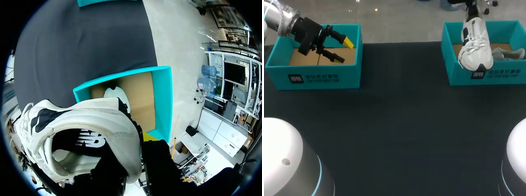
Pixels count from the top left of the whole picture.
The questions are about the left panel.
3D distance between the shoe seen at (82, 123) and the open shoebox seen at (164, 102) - 326 mm
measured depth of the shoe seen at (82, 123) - 68 mm
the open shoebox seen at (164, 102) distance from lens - 349 mm
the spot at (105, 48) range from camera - 283 mm
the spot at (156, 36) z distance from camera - 1021 mm
